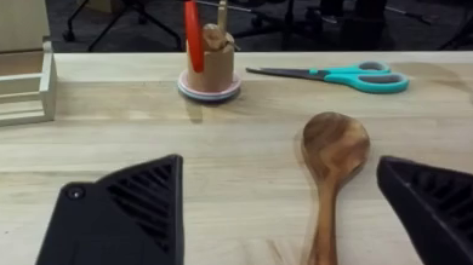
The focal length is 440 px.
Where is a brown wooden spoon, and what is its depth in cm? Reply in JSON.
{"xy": [337, 143], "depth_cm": 45.9}
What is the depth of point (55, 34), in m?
2.779
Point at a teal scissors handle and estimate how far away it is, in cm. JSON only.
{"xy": [383, 81], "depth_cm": 59.1}
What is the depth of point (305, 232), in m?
0.379
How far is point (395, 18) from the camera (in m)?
3.193
